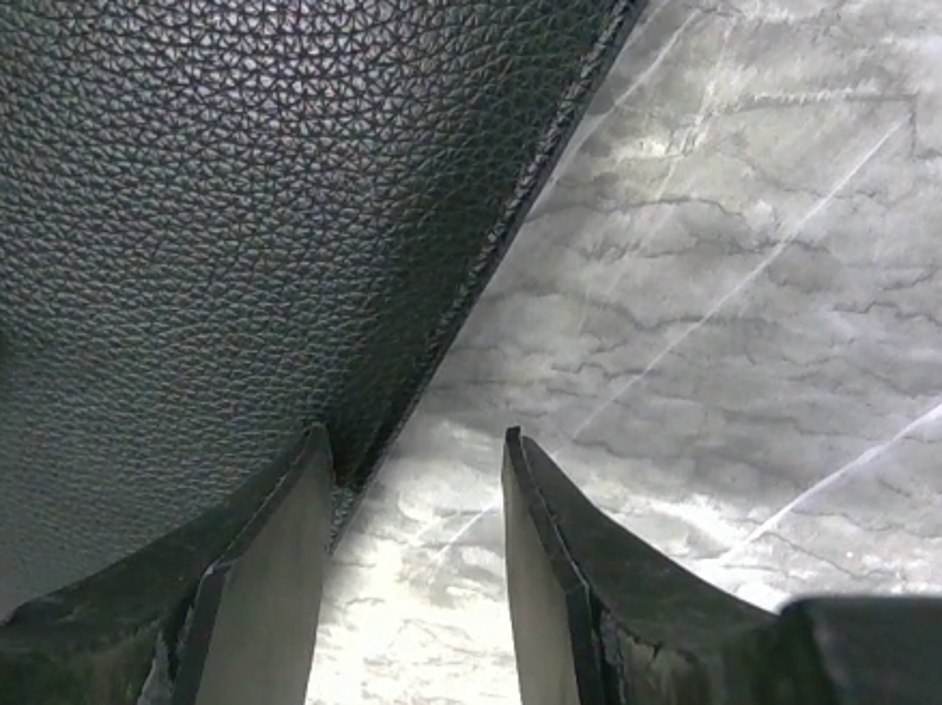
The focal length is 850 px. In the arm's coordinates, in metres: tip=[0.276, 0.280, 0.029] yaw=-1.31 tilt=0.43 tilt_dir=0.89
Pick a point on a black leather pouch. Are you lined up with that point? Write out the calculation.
Black leather pouch: at (216, 114)
Where the gripper would land: (440, 401)
Offset right in the image: about -0.028 m
Offset up in the image: about 0.059 m
Image right, in the arm's axes = (cos(yaw), sin(yaw)) = (cos(-1.31), sin(-1.31)) = (0.258, -0.966)
Image up, in the arm's axes = (-sin(yaw), cos(yaw)) = (0.966, 0.258)
Move = offset right * image right + offset up * image up = -0.028 * (0.258, -0.966) + 0.059 * (0.966, 0.258) = (0.050, 0.042) m
New position = tip + move = (0.276, 0.280) + (0.050, 0.042) = (0.326, 0.322) m
Length of the move = sqrt(0.050^2 + 0.042^2) = 0.065 m
Lined up (within 0.02 m)? 0.065 >= 0.02, so no
